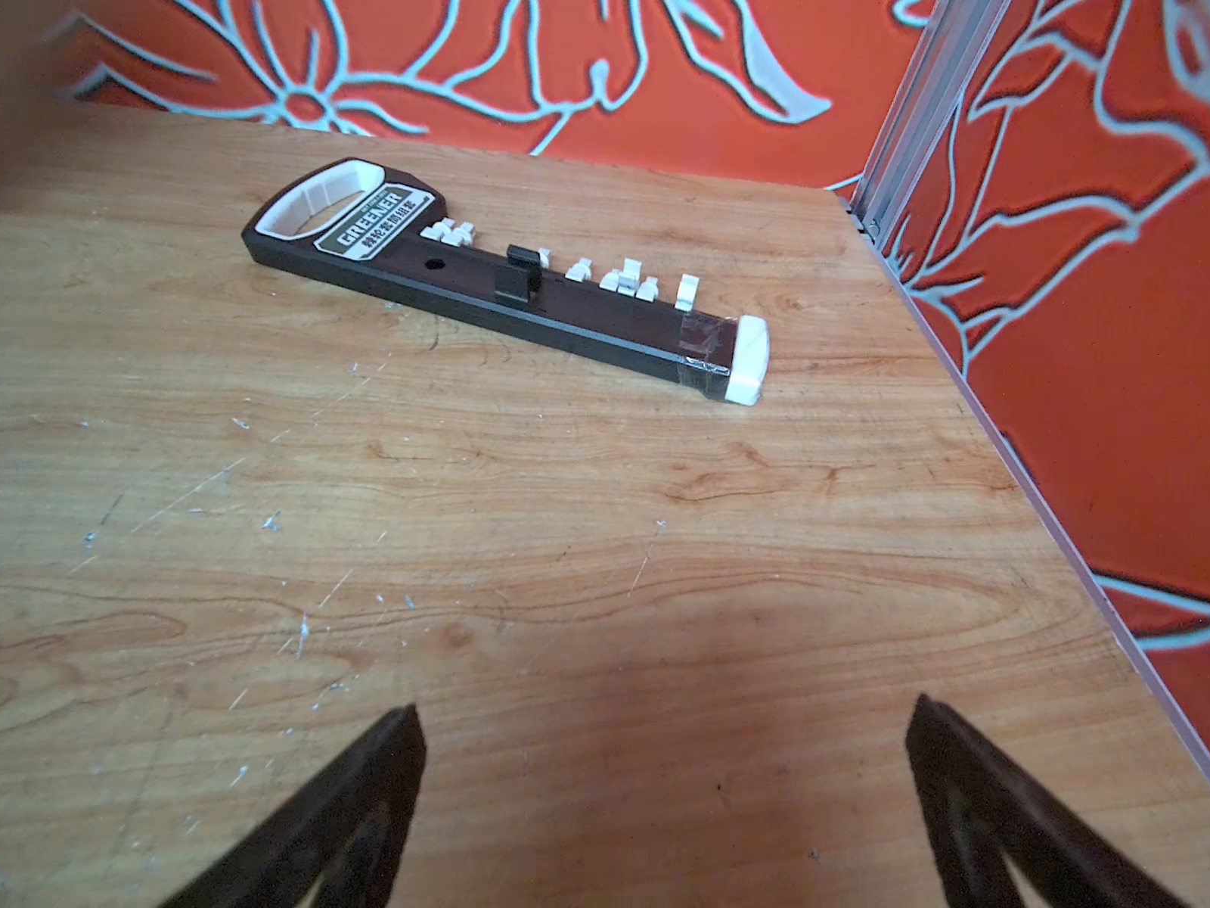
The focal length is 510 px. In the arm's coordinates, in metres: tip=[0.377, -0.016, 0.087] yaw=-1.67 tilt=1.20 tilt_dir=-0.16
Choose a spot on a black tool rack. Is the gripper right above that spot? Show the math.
Black tool rack: pixel (504, 283)
Where the gripper would land: (628, 804)
Error right in the picture ≈ -0.077 m
Error up in the picture ≈ 0.196 m
Picture right, in the arm's axes = (cos(yaw), sin(yaw)) = (cos(-1.67), sin(-1.67)) = (-0.099, -0.995)
Picture up, in the arm's axes = (-sin(yaw), cos(yaw)) = (0.995, -0.099)
Move = error right × picture right + error up × picture up = -0.077 × (-0.099, -0.995) + 0.196 × (0.995, -0.099) = (0.203, 0.057) m
Target = tip + move = (0.377, -0.016) + (0.203, 0.057) = (0.580, 0.041) m
Distance to move = √(0.203² + 0.057²) = 0.211 m
Lined up (within 0.02 m)? 0.211 ≥ 0.02, so no
